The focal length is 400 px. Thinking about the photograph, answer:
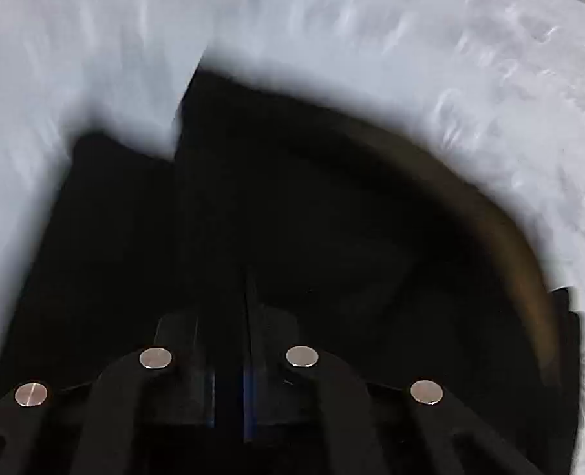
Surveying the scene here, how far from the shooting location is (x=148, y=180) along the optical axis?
9.35 inches

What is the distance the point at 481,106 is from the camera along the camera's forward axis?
1.119ft

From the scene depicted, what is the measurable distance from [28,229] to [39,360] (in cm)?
11.1

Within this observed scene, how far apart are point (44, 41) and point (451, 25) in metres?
0.496

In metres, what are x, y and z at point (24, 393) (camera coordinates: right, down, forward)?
(-0.049, 0.032, 0.060)

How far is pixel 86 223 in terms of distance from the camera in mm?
225

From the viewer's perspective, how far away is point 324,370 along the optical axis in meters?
0.078

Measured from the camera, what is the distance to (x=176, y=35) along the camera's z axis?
367 millimetres

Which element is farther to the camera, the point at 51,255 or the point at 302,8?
the point at 302,8

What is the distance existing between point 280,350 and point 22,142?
12.58 inches

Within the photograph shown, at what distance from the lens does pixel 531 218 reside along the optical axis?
0.281m

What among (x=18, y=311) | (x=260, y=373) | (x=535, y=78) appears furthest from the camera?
(x=535, y=78)

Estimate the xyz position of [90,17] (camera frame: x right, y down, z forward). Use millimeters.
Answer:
(-240, -264, 387)

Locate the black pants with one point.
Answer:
[291, 237]

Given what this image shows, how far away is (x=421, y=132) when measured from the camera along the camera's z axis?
0.317 meters

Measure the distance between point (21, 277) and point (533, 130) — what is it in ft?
1.474

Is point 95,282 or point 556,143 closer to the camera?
point 95,282

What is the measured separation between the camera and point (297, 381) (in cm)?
7.8
